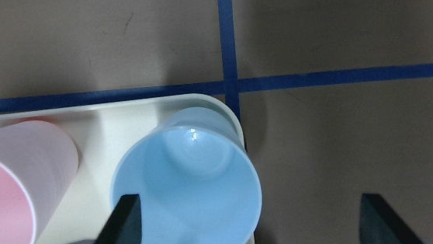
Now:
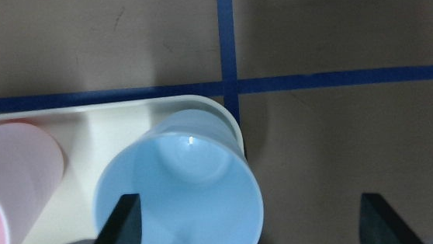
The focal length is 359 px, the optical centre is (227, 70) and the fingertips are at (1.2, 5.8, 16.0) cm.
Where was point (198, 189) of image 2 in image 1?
[202, 181]
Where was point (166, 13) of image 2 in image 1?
[172, 20]
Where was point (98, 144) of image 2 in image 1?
[110, 140]
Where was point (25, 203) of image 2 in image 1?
[47, 193]
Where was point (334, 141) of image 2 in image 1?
[328, 137]
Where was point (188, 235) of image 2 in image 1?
[194, 222]
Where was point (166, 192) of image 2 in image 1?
[174, 184]
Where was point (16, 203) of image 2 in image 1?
[41, 192]
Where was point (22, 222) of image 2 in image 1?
[45, 210]
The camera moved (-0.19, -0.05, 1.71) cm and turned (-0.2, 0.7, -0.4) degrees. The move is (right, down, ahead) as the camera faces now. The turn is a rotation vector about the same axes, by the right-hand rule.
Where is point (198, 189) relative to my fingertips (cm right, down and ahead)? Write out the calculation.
Same point in image 1: (202, 181)
Lens distortion: small
Without the rotation = (202, 181) rotated by (0.2, -0.7, 0.4) degrees = (197, 180)
Parallax in y = 180 − 189 = -9 px, too small to triangulate
Estimated depth ≈ 21.0 cm
Right of the camera = (x − centre x) × depth / focal length = (198 − 227) × 21.0 / 359 = -1.7 cm
Down from the camera = (y − centre y) × depth / focal length = (189 − 70) × 21.0 / 359 = 7.0 cm
Offset = (right, down, depth) − fingertips = (-1.7, 7.0, 21.0) − (1.2, 5.8, 16.0) = (-2.9, 1.2, 5.0) cm
Would closing now pinch that exact spot? no
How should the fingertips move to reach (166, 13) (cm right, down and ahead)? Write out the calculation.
Same point in image 1: (172, 20)
Lens distortion: small
Without the rotation = (172, 20) rotated by (0.2, -0.7, 0.4) degrees = (168, 18)
Parallax in y = 18 − 13 = 5 px, too small to triangulate
Estimated depth ≈ 20.8 cm
Right of the camera = (x − centre x) × depth / focal length = (166 − 227) × 20.8 / 359 = -3.5 cm
Down from the camera = (y − centre y) × depth / focal length = (13 − 70) × 20.8 / 359 = -3.3 cm
Offset = (right, down, depth) − fingertips = (-3.5, -3.3, 20.8) − (1.2, 5.8, 16.0) = (-4.7, -9.1, 4.8) cm
Would closing now pinch that exact spot? no
